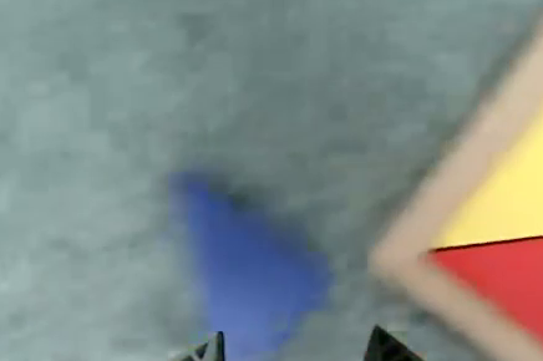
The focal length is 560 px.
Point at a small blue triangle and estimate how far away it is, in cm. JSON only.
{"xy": [258, 276], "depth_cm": 15.3}
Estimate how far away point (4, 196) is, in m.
0.155
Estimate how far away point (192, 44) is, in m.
0.146
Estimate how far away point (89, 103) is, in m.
0.150
